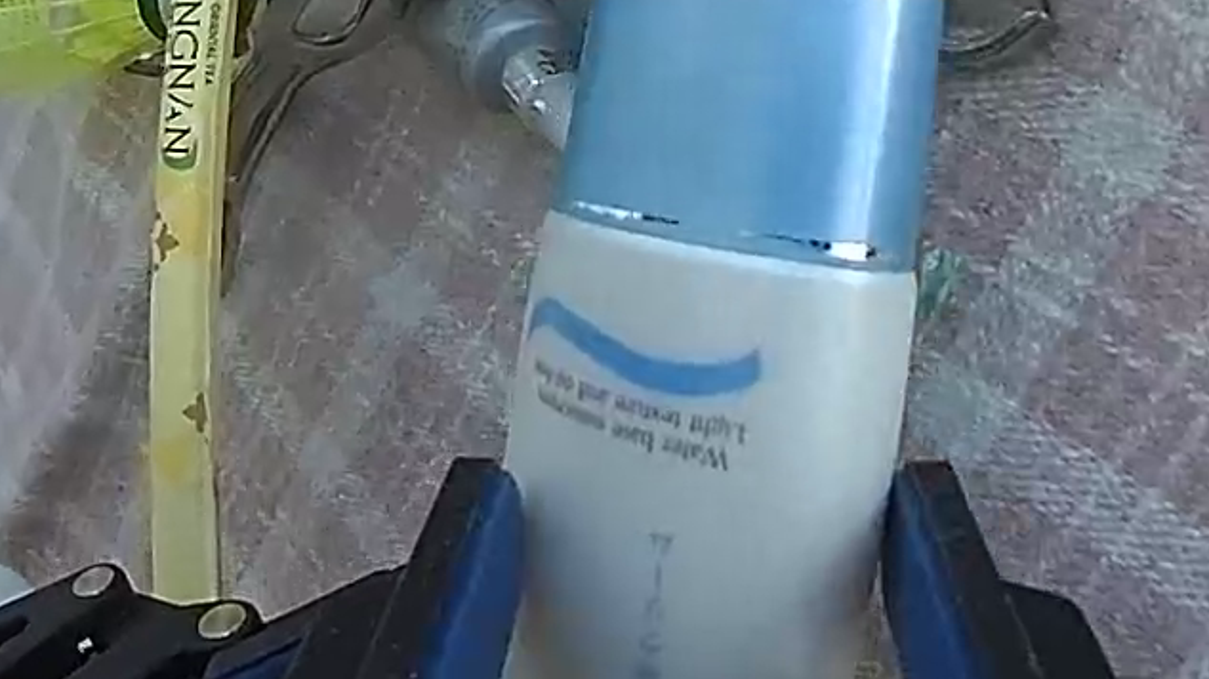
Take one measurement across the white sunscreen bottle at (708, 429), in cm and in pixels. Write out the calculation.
Actual size: about 3.9 cm
Endpoints: (511, 406), (897, 451)
Size in pixels = sqrt((897 - 511)^2 + (451 - 406)^2) = 389 px
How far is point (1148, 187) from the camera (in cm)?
13.1
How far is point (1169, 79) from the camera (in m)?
0.131
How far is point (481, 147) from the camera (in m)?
0.193
